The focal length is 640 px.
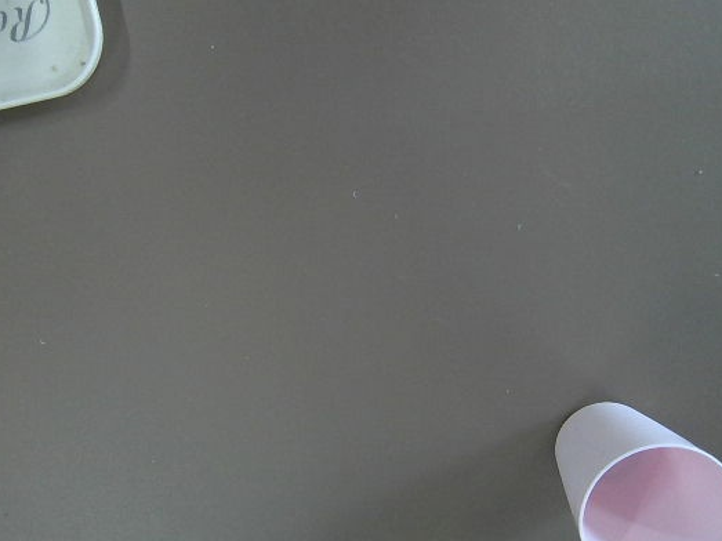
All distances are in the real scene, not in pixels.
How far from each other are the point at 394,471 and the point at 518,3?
226mm

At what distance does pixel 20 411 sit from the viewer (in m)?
0.32

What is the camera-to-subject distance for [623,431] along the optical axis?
0.931 ft

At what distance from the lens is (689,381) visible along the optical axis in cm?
31.1

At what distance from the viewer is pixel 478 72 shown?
0.27m

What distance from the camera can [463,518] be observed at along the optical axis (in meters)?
0.34

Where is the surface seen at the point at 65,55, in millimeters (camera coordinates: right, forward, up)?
(-125, 270, 91)

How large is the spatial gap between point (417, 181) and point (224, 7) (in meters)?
0.11

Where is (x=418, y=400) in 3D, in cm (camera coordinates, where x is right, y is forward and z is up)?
(2.9, 31.7, -6.5)

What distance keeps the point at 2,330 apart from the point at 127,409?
0.236 feet

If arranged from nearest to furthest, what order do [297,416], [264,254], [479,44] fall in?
[479,44] → [264,254] → [297,416]

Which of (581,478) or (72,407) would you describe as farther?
(72,407)

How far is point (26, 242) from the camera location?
294 millimetres

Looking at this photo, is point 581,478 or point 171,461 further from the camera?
point 171,461

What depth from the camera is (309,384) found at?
1.036 ft

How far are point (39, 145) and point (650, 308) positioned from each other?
0.936 ft

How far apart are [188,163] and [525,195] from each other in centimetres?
14.8

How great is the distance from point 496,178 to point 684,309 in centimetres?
10.8

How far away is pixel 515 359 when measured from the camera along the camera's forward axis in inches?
12.18

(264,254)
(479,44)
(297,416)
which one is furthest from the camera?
(297,416)

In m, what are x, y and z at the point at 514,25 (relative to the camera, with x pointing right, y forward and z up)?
(0.061, 0.263, 0.098)

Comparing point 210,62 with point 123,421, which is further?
point 123,421

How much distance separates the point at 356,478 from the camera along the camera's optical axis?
33.2 centimetres
